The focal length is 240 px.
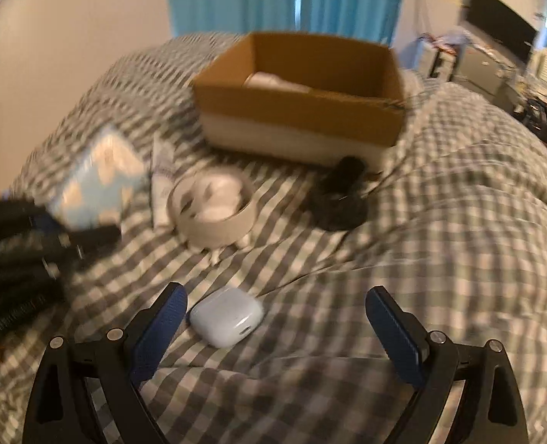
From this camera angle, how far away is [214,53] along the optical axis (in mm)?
453

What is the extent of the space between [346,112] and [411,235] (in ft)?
0.385

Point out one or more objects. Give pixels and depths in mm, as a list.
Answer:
- bowl [212, 208]: 197 mm
- pale blue earbud case [225, 320]: 150 mm
- box [300, 93]: 182 mm
- white tube [161, 188]: 209 mm

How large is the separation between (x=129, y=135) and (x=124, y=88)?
0.487ft

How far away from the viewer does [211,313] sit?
15.4cm

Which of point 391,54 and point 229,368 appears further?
point 391,54

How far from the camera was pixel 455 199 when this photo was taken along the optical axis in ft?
0.548

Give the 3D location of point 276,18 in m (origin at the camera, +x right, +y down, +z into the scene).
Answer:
(0.014, -1.622, 1.374)

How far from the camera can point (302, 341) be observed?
0.467 ft

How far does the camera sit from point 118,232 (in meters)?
0.144

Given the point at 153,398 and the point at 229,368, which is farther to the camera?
the point at 229,368

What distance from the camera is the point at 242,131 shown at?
0.241m

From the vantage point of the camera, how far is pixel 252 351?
14.2 centimetres

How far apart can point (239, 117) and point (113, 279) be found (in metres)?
0.192

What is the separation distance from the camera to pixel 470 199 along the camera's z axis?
15.5 cm

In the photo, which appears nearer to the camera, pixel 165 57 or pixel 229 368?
pixel 229 368

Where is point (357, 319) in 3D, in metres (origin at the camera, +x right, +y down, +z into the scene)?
(0.050, 0.059, 0.128)

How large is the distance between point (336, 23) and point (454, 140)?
2.217 metres
